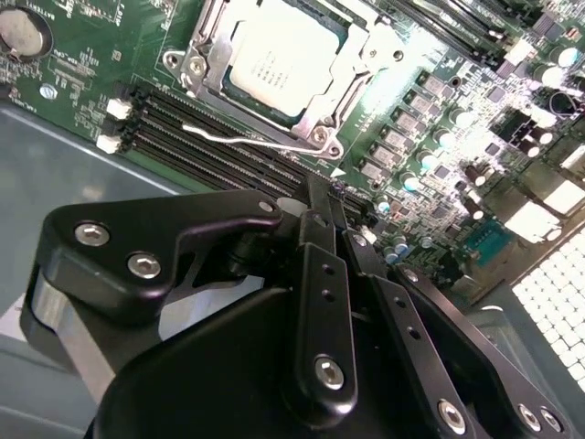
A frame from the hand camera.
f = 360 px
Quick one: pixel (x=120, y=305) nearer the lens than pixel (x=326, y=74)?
Yes.
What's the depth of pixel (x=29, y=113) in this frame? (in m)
Approx. 0.193 metres.
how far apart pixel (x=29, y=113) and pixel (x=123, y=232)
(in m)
Approx. 0.169 metres.
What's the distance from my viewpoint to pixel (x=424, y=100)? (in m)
Approx. 0.175 metres.
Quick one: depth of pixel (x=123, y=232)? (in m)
Approx. 0.075 metres.
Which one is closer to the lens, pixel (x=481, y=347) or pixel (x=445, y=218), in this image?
Pixel (x=481, y=347).
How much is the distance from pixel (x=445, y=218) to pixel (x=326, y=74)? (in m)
Approx. 0.112 metres.
